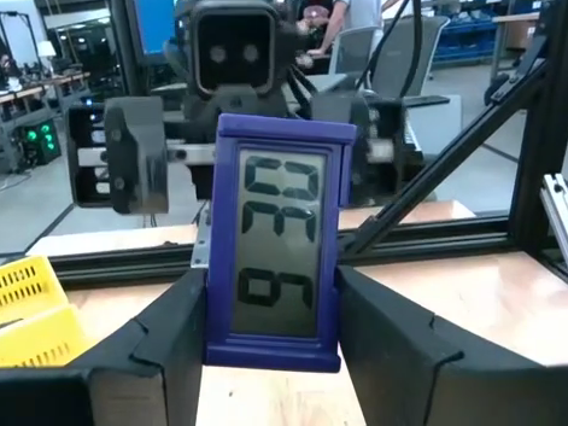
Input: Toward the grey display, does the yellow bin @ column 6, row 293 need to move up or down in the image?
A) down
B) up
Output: B)
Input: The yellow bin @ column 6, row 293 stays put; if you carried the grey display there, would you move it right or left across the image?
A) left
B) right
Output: A)
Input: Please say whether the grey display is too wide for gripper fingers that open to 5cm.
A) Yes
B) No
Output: B)
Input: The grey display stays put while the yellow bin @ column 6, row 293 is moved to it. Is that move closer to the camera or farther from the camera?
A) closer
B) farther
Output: A)
